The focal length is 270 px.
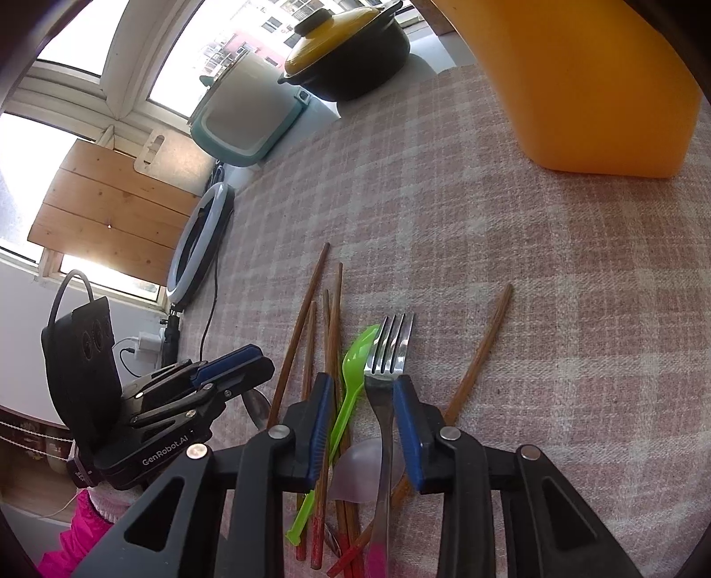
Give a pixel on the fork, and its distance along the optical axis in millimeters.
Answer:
(385, 400), 136 millimeters

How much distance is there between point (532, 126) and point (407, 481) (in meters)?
0.195

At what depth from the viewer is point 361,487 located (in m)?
0.146

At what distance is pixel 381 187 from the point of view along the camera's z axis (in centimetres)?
19.6

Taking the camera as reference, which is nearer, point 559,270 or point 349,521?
point 559,270

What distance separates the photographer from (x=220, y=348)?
1.008ft

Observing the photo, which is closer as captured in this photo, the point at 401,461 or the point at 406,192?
the point at 401,461

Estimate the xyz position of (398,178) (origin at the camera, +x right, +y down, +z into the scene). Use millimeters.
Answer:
(30, -97, 187)

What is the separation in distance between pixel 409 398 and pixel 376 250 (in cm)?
11.3

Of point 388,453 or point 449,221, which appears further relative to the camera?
point 449,221

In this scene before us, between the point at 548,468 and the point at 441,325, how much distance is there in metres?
0.096

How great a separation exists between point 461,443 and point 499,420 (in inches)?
2.15

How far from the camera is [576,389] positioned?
9.0 centimetres

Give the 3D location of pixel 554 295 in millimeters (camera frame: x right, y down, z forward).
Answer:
(94, -6, 107)

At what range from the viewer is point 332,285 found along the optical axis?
20.4cm

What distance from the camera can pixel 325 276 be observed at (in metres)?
0.211

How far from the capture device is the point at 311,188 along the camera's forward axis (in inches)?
10.18

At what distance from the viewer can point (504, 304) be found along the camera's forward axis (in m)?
0.122
